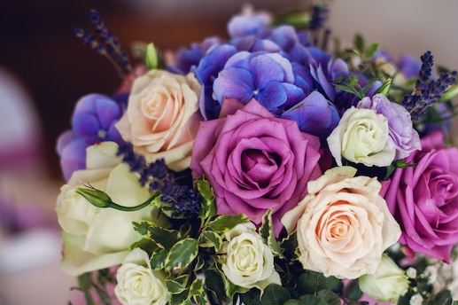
How much further from the lens than the lavender sprig at [161, 181] is the spot at [92, 131]? (in cm) Use a full sentence. Answer: The extra depth of the spot at [92, 131] over the lavender sprig at [161, 181] is 8.2 cm.
The cream rose at [98, 223]: more than 110 cm from the lens or not? Answer yes or no. Answer: no
Can you measure the cream rose at [98, 223] to the pink rose at [256, 161]? (in cm) Use a full sentence. Answer: The cream rose at [98, 223] and the pink rose at [256, 161] are 10.7 cm apart.
What is the distance between the camera and the pink rose at [256, 161]? (in cm) Use a full sentence. Answer: Along the camera's viewing axis, the pink rose at [256, 161] is 43.5 cm out.
Guess how far the flower bud at [384, 281] is from the lens. (in cm) Use a full sentence. Answer: From the viewpoint of this photo, the flower bud at [384, 281] is 44.4 cm away.
depth of the spot at [233, 79]
(in cm) Use a full sentence. Answer: From the lens, the spot at [233, 79] is about 45.3 cm away.
